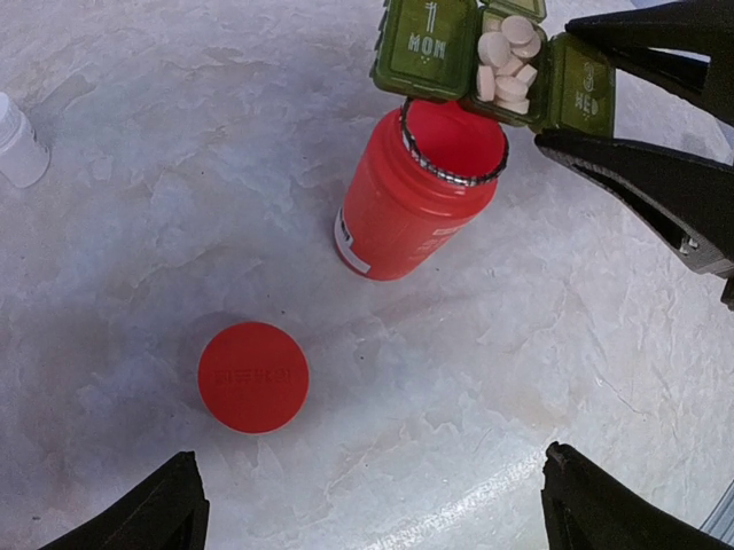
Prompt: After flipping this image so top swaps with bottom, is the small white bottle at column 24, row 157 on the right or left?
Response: left

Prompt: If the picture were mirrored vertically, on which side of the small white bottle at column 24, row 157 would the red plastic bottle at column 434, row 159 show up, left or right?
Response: right

